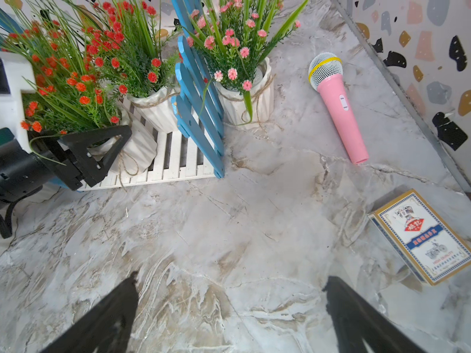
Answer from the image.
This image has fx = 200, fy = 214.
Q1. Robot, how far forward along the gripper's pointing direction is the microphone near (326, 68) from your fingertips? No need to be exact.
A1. 28 cm

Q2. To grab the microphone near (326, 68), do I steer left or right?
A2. right

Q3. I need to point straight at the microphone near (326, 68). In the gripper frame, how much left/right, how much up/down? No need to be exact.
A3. 14 cm right / 9 cm up

